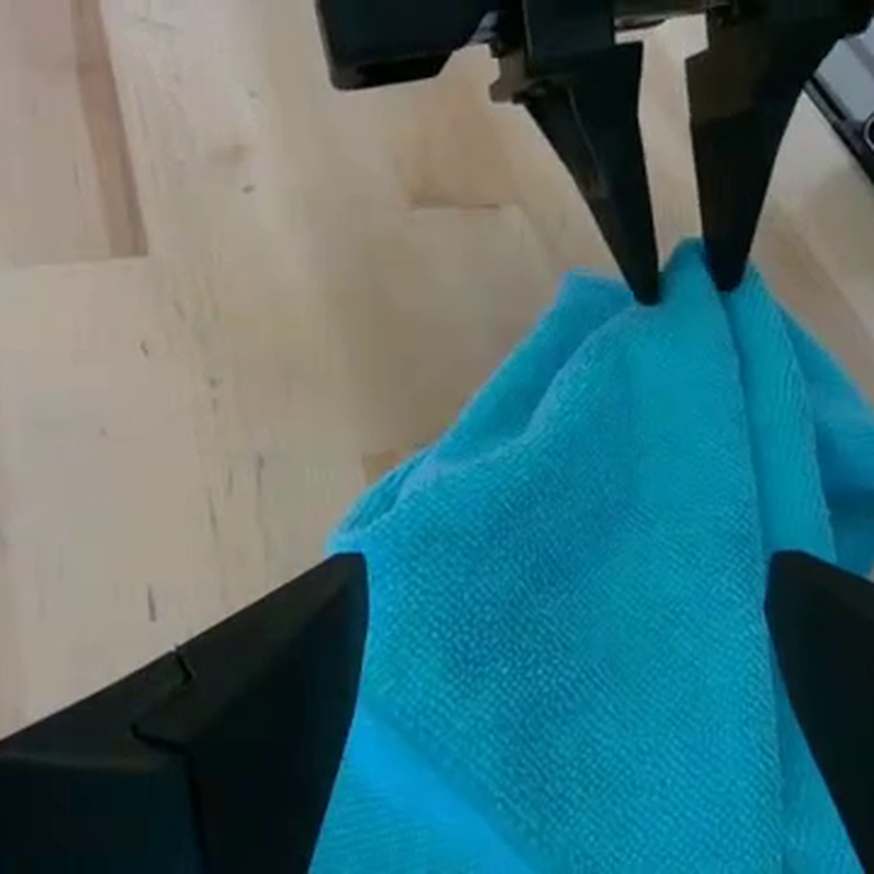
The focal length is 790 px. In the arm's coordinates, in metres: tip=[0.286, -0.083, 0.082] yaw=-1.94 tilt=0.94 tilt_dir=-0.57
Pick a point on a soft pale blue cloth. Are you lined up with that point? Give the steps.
Soft pale blue cloth: pixel (576, 741)
Going straight down, the gripper lands at: (479, 687)
Gap right in the image ≈ 0.020 m
Gap up in the image ≈ -0.008 m
Image right, in the arm's axes = (cos(yaw), sin(yaw)) = (cos(-1.94), sin(-1.94)) = (-0.361, -0.933)
Image up, in the arm's axes = (-sin(yaw), cos(yaw)) = (0.933, -0.361)
Move = gap right · image right + gap up · image up = 0.020 · (-0.361, -0.933) + (-0.008) · (0.933, -0.361) = (-0.015, -0.016) m
Target = tip + move = (0.286, -0.083) + (-0.015, -0.016) = (0.271, -0.099) m
Length of the move = √((-0.015)² + (-0.016)²) = 0.022 m
Lined up (within 0.02 m)? 0.022 ≥ 0.02, so no
